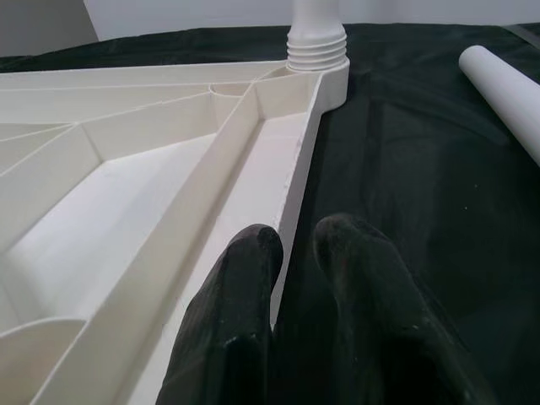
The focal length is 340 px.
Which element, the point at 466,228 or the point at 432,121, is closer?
the point at 466,228

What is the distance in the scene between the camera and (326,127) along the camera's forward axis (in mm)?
268

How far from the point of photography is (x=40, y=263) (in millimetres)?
184

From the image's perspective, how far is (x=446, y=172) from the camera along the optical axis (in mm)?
203

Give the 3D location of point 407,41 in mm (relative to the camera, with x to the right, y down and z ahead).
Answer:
(175, -199, 430)

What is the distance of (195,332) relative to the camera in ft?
0.201

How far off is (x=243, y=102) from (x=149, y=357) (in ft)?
0.601

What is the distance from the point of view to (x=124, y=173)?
0.255m

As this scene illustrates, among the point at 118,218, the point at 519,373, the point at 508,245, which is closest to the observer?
the point at 519,373

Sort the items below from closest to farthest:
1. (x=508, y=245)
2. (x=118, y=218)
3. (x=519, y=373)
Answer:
1. (x=519, y=373)
2. (x=508, y=245)
3. (x=118, y=218)

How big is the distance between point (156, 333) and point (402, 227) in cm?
12.1

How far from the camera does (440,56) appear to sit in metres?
0.372

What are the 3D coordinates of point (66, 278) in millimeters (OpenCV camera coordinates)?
(-103, 40, 172)

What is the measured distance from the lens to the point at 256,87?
0.902 feet

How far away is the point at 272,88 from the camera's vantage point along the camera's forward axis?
0.275m

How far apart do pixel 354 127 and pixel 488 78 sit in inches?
4.20

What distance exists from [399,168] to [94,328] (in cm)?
18.0

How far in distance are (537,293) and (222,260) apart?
0.419ft

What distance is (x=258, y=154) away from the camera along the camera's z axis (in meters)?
0.247

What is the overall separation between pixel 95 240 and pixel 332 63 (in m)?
0.208

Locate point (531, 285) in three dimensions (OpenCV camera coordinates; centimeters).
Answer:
(10.3, 3.4, 13.4)

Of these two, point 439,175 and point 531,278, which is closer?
point 531,278
